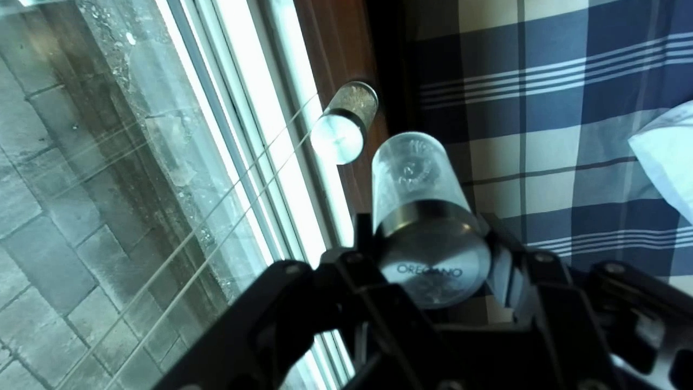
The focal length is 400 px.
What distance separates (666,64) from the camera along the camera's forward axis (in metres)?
0.524

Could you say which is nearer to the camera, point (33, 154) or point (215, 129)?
point (215, 129)

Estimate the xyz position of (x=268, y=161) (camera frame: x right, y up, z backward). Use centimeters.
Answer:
(-10.1, 4.4, -49.3)

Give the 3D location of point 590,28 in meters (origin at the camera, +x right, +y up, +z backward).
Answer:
(0.308, 0.215, -0.509)

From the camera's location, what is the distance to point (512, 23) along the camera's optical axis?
52.8 cm

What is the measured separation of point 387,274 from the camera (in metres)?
0.147

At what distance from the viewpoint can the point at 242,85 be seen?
452mm

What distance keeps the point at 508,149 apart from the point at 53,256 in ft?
5.421

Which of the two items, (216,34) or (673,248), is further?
(673,248)

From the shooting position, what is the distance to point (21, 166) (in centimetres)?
137.9

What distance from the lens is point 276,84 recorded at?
439mm

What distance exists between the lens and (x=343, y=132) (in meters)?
0.313

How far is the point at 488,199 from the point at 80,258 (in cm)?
163.8

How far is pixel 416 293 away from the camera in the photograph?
15.0 cm

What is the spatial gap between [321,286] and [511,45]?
53.0cm

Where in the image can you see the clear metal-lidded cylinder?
[414, 174]

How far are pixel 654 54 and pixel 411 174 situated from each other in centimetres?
53.7

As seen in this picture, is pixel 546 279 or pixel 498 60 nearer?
pixel 546 279
